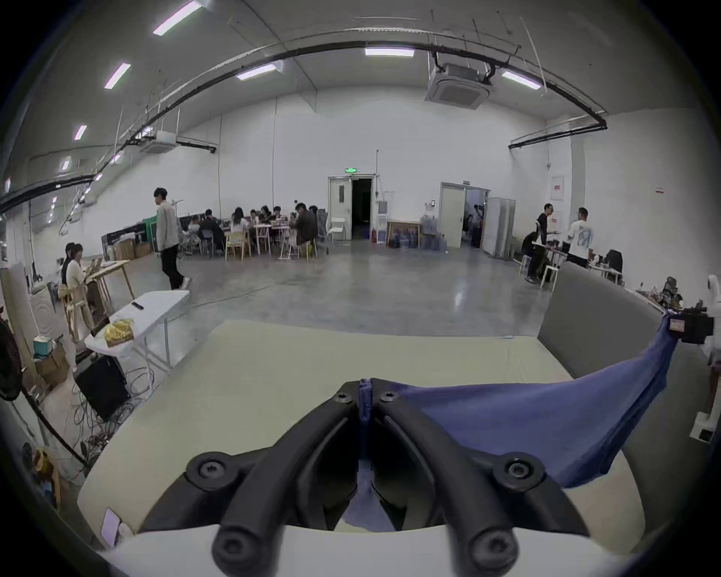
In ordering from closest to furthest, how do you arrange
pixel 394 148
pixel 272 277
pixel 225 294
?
pixel 225 294 → pixel 272 277 → pixel 394 148

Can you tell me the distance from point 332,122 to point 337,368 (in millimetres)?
7193

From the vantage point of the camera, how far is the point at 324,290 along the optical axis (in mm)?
2987

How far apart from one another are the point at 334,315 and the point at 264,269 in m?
2.296

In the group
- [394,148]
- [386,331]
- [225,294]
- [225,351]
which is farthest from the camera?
[394,148]

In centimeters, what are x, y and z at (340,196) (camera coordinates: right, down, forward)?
(-65.9, -294.5, 634.3)

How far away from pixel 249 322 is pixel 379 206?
5793mm

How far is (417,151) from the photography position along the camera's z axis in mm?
5532

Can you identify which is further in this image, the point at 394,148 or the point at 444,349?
the point at 394,148

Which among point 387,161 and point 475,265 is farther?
point 387,161

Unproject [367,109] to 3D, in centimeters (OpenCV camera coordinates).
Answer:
(19.2, -559.4, 510.0)

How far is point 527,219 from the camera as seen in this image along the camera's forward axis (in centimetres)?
578.1

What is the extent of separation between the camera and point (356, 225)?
7.014 meters

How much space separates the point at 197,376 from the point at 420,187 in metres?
6.803

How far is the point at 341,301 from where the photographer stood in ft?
8.772

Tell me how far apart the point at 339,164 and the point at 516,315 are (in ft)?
20.157

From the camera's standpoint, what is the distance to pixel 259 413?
620 mm

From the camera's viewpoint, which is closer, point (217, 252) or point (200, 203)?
point (217, 252)

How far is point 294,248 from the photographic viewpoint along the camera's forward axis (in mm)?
4732

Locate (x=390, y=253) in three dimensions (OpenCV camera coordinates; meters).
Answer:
(0.753, -0.920, 5.381)

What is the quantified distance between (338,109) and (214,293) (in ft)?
21.032

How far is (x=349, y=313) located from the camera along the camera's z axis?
2388 mm

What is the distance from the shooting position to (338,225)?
662.2 cm
